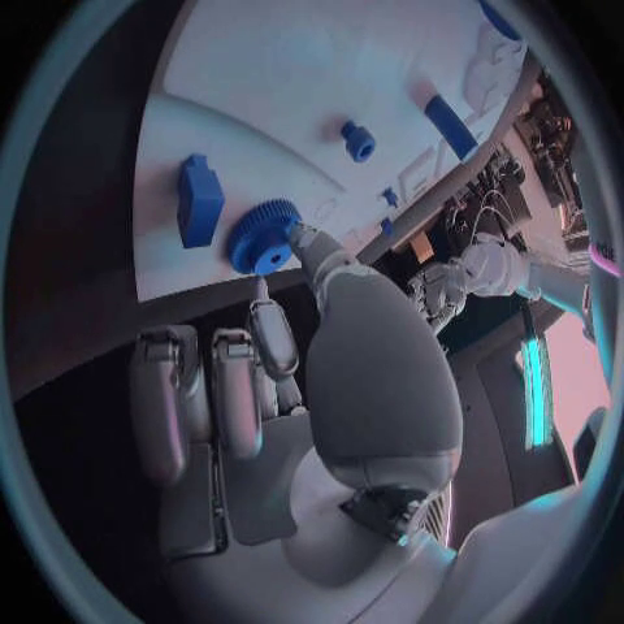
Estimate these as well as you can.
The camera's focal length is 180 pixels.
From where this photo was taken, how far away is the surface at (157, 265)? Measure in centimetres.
Looks like 8.5 cm.
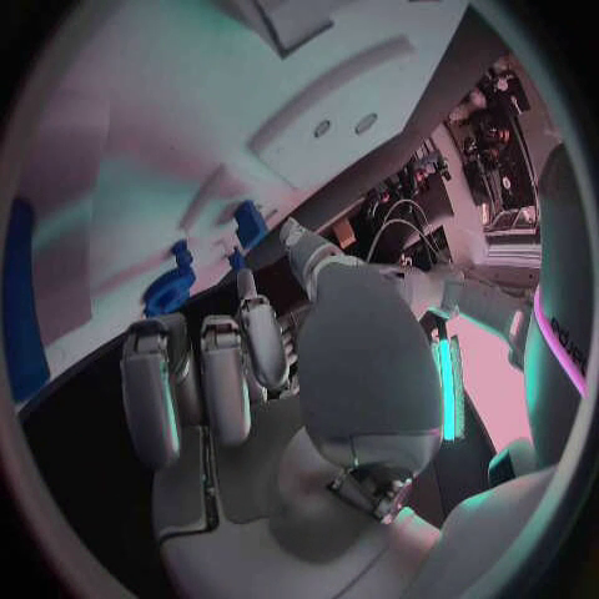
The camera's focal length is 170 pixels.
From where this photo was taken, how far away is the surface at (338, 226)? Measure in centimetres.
Looks like 197.3 cm.
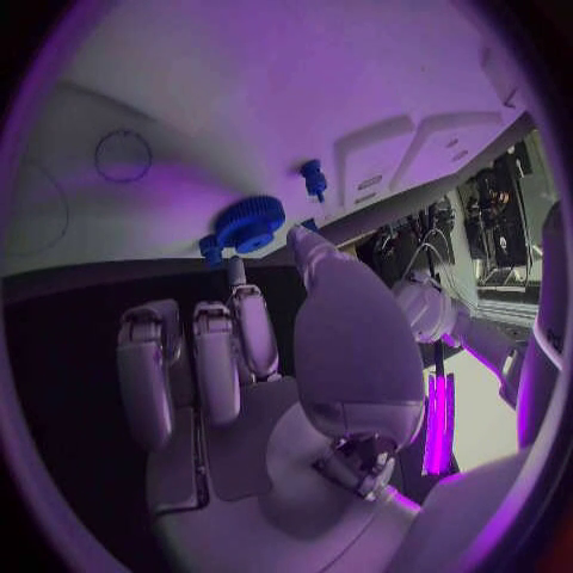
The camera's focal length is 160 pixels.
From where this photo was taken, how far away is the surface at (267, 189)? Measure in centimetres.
Looks like 10.4 cm.
